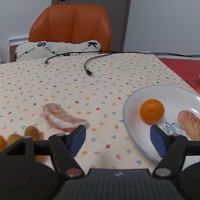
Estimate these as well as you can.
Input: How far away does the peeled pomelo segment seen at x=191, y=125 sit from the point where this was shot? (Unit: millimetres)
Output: ~237 mm
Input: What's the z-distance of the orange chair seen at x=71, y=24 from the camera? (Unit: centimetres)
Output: ~79.1 cm
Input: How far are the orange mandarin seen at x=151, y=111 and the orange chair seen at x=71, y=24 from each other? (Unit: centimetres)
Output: ~75.4 cm
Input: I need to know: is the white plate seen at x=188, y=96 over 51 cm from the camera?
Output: no
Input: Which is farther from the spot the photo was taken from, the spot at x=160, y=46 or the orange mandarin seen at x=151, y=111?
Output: the spot at x=160, y=46
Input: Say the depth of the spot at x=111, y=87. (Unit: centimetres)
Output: ~35.4 cm
